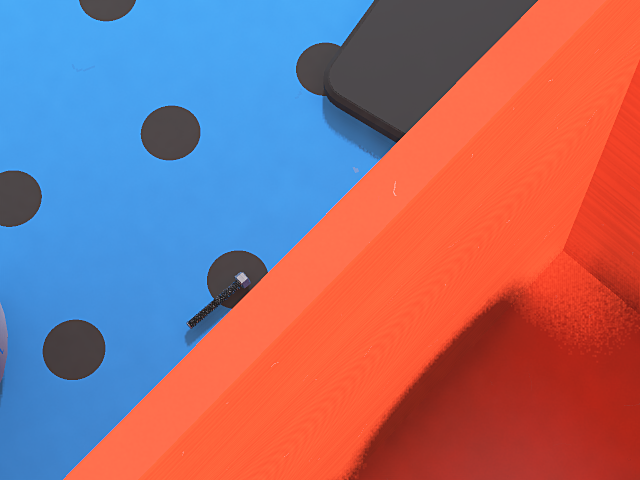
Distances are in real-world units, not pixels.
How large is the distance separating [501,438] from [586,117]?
0.150 m

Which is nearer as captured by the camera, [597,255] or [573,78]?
[573,78]

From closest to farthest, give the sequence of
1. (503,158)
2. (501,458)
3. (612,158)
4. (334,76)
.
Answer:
(503,158)
(612,158)
(501,458)
(334,76)

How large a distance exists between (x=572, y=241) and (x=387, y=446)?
0.296 ft

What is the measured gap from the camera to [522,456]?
51.2 cm

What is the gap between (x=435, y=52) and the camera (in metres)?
0.555

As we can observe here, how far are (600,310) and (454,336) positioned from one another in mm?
74

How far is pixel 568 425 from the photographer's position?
0.515m

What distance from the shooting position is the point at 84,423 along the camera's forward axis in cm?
52.0

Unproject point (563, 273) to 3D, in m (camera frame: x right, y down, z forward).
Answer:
(0.081, 0.011, 0.533)

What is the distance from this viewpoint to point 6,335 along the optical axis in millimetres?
522

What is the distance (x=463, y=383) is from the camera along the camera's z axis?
1.707 ft

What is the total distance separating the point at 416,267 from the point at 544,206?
3.68 inches

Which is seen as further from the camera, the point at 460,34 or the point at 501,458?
the point at 460,34

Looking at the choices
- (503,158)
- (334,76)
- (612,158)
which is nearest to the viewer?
(503,158)

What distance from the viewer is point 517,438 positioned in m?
0.514

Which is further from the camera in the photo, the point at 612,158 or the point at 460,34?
the point at 460,34

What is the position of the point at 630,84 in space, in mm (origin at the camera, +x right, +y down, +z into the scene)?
(80, -40, 414)

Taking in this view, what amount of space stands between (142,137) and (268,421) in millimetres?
225

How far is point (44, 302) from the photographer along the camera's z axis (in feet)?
1.752

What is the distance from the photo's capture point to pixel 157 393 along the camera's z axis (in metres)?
0.297

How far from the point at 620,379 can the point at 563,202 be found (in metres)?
0.084

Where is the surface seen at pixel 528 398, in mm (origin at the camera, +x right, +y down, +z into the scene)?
(68, 51, 518)
